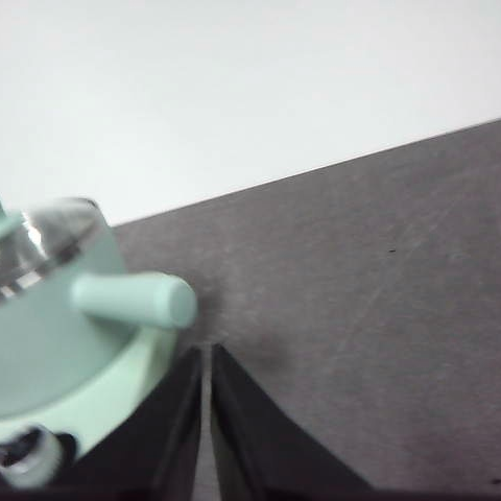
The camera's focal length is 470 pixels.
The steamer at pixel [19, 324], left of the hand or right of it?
The steamer at pixel [19, 324]? left.
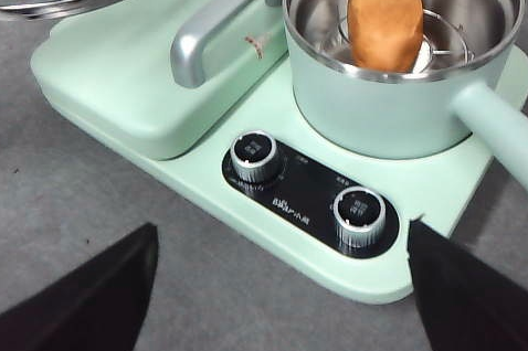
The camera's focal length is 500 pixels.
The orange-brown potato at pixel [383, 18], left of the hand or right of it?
The orange-brown potato at pixel [383, 18]? right.
